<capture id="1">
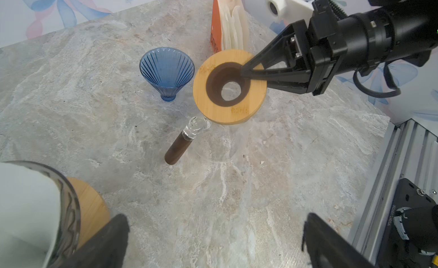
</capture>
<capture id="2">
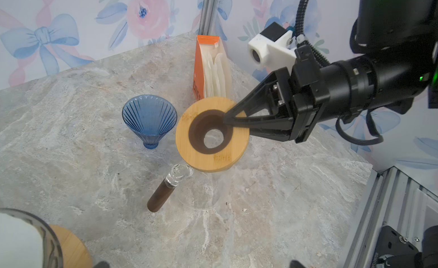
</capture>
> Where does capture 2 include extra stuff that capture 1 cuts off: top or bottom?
Top
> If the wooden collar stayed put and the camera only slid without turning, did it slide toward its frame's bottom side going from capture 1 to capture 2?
No
